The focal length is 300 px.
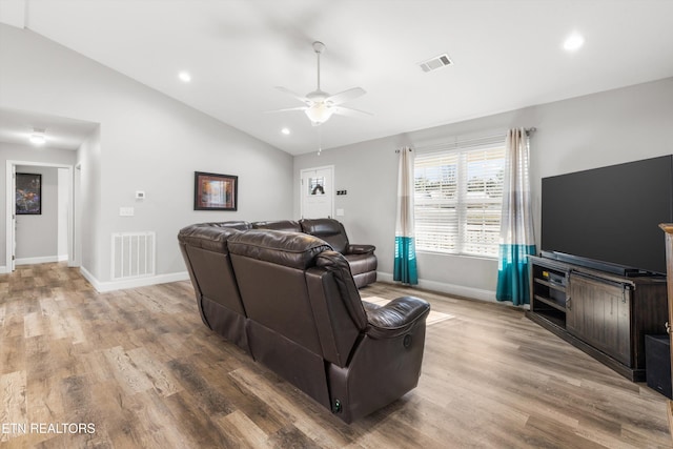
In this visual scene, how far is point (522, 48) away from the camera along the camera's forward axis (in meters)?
2.86

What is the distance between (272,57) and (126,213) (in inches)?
131

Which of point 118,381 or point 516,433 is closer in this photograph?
point 516,433

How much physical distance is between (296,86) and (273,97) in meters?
0.57

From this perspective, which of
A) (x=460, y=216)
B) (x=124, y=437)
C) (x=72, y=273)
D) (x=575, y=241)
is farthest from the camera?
(x=72, y=273)

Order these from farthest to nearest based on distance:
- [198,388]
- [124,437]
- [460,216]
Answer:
1. [460,216]
2. [198,388]
3. [124,437]

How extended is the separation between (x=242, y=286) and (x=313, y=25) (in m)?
2.63

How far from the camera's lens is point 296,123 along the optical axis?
541cm

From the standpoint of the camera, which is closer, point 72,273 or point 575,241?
point 575,241

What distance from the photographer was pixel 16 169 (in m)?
6.45

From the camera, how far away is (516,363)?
95.6 inches

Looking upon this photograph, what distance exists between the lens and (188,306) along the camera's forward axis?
3820mm

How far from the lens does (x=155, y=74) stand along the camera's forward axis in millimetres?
4492

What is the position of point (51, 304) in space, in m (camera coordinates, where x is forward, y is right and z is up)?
(3.83, -3.66, -1.02)

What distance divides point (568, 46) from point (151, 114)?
562 centimetres

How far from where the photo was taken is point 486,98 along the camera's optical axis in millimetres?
3758

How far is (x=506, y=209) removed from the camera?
3.86 meters

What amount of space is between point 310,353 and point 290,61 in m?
3.38

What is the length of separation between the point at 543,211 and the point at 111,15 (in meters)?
5.47

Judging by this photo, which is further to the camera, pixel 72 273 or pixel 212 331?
pixel 72 273

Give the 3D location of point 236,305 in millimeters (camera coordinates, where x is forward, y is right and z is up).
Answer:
(2357, -792, -638)

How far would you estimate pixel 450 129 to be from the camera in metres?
4.51

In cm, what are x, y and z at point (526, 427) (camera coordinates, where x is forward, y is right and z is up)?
(167, 106, -113)
